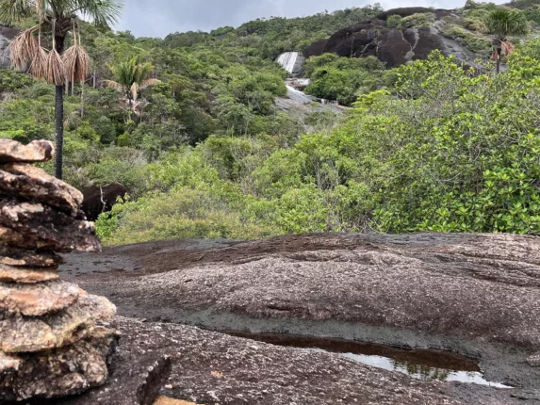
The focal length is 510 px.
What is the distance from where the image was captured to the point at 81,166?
79.1 ft

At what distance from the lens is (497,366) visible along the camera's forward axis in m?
4.76

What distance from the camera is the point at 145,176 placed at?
69.5 feet

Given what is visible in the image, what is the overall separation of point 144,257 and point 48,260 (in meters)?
6.46

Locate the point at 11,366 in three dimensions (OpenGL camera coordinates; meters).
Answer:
(-1.33, -0.85, -2.66)

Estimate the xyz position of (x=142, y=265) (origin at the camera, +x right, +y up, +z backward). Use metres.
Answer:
(-2.19, -1.07, -8.77)

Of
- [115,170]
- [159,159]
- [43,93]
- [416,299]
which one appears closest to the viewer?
[416,299]

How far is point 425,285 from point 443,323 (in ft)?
2.21

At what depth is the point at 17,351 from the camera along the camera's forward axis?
2734 millimetres

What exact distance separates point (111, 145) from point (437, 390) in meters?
27.0

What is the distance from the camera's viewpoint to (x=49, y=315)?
9.53ft

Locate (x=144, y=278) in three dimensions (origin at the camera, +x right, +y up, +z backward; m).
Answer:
(-1.84, -1.11, -7.49)

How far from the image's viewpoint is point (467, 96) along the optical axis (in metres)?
11.8

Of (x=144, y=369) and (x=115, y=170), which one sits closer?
(x=144, y=369)

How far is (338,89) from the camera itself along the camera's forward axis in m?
52.1

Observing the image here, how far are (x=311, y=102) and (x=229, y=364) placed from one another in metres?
45.8

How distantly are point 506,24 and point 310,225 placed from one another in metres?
20.5

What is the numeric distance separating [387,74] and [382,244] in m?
44.5

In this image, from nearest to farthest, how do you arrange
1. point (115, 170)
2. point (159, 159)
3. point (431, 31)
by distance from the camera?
point (115, 170) < point (159, 159) < point (431, 31)

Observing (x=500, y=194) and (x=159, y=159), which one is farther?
(x=159, y=159)

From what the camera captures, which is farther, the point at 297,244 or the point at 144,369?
the point at 297,244

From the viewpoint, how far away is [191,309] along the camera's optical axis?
632 centimetres

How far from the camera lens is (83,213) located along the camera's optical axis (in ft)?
9.87
